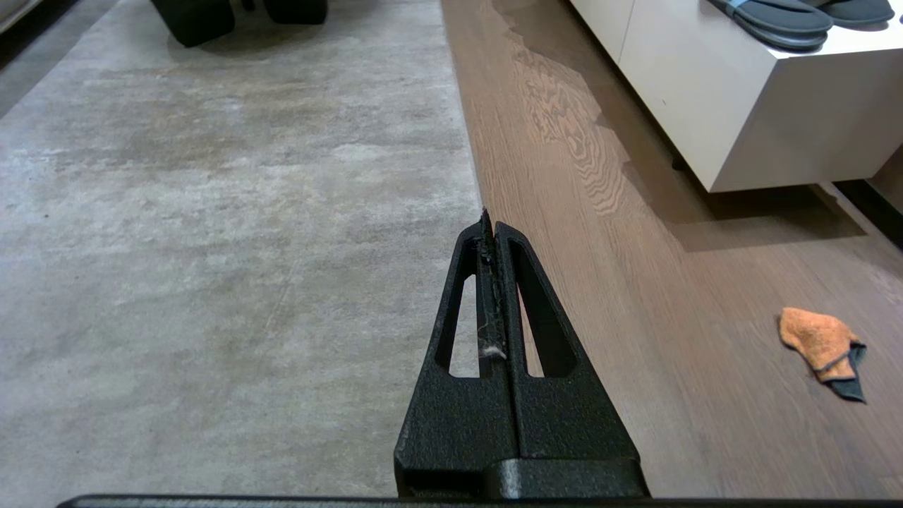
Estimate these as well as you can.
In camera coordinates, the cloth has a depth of 82 cm.
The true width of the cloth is 10 cm.
